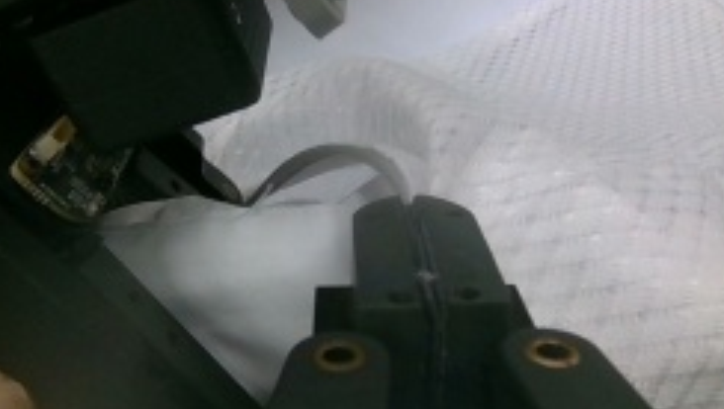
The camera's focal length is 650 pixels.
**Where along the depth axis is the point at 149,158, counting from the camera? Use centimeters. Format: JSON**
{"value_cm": 14.7}

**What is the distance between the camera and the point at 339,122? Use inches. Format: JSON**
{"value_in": 11.5}

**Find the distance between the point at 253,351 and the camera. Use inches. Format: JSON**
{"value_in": 4.9}

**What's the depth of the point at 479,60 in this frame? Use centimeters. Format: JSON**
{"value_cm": 32.4}

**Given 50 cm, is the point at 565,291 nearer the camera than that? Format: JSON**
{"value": true}

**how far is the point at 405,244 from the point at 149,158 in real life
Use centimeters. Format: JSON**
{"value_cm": 6.5}

